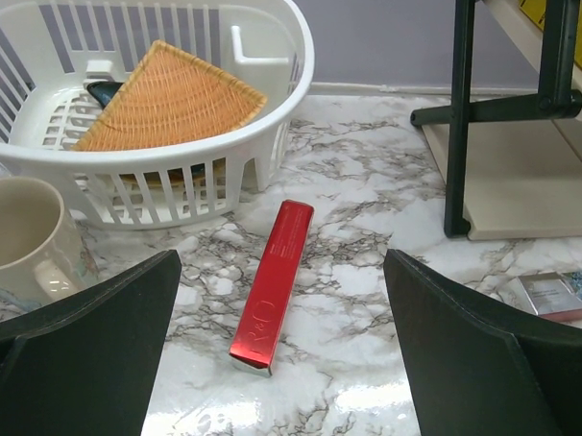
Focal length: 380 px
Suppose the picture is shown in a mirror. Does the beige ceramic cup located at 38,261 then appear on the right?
yes
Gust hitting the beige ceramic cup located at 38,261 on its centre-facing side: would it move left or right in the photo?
left
